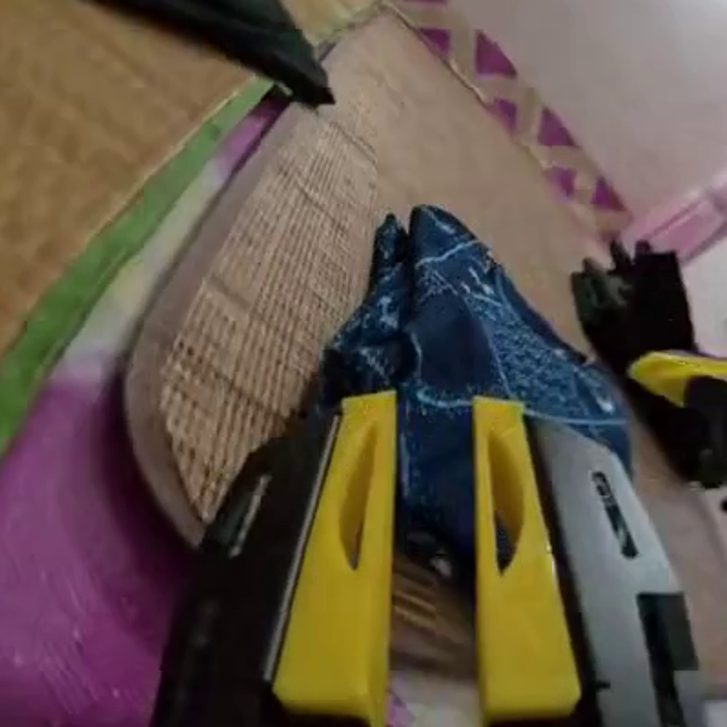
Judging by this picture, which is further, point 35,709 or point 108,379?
point 108,379

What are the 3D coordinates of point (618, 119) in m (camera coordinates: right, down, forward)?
(0.992, -1.008, 1.763)

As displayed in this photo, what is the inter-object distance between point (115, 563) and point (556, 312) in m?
0.73

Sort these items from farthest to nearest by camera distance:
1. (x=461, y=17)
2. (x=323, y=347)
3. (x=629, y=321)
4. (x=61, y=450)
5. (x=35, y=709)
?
(x=461, y=17)
(x=629, y=321)
(x=323, y=347)
(x=61, y=450)
(x=35, y=709)

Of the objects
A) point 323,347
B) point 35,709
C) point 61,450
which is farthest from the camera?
point 323,347

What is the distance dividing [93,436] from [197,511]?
54 mm

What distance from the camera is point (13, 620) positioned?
140 mm

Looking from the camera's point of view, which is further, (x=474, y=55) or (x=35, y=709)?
(x=474, y=55)

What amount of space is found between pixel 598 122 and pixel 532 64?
0.36 meters

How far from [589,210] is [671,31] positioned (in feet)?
2.76

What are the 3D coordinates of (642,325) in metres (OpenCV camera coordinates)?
(0.432, -0.065, 0.718)

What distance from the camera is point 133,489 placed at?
0.656ft

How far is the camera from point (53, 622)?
149 millimetres

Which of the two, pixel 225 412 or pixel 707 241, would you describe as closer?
pixel 225 412

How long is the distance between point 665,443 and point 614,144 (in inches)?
63.29

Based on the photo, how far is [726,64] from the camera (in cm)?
149.7

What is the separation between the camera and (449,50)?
5.479 feet

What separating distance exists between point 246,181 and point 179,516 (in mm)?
252

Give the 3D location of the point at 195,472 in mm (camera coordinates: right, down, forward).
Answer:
(-72, 45, 211)

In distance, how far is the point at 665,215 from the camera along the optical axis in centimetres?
181.4

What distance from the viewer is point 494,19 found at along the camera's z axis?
1.59m

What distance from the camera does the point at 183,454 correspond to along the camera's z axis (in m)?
0.21

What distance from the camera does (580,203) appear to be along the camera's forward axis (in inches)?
79.42
